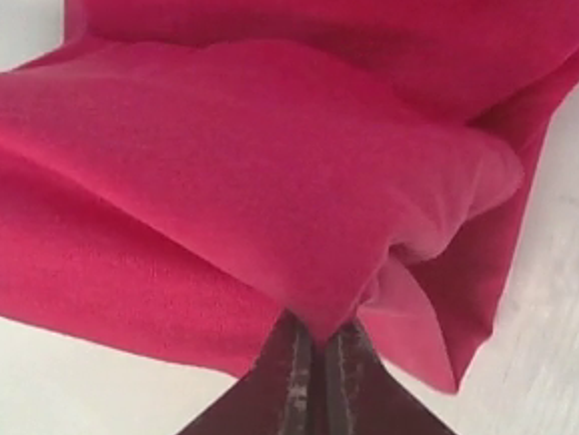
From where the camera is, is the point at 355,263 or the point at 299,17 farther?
the point at 299,17

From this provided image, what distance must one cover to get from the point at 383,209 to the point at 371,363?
51mm

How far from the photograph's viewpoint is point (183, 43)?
0.302 meters

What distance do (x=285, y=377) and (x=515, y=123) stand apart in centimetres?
16.7

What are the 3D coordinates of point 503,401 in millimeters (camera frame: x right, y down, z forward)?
(79, 68, 282)

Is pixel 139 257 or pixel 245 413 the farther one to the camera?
pixel 139 257

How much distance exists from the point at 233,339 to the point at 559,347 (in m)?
0.146

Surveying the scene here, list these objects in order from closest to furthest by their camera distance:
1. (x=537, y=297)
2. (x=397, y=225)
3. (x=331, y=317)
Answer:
(x=331, y=317)
(x=397, y=225)
(x=537, y=297)

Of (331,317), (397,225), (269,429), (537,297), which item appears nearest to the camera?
(269,429)

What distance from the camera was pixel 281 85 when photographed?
23.9 cm

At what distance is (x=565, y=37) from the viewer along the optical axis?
0.228 m

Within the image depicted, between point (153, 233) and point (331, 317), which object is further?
point (153, 233)

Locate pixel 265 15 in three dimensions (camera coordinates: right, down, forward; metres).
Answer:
(-0.009, -0.073, 0.282)

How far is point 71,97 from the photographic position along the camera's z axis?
18.9cm

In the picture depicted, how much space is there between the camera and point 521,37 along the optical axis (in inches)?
9.28

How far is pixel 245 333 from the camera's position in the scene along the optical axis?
0.164 metres

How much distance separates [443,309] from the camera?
0.921 feet

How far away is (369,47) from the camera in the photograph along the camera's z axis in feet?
0.867

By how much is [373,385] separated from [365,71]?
17.8 centimetres

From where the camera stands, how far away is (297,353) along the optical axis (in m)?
0.115

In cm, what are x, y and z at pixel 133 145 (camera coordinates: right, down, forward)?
(-3.4, -1.6, 17.3)

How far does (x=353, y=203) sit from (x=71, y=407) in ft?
1.014

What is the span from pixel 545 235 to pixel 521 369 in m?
0.051
